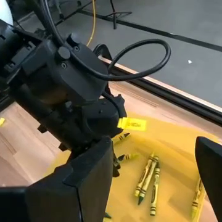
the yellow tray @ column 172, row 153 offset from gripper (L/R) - Right 2 inches.
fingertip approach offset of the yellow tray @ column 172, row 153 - 9 inches.
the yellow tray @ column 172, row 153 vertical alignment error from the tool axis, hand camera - Down 6 inches.
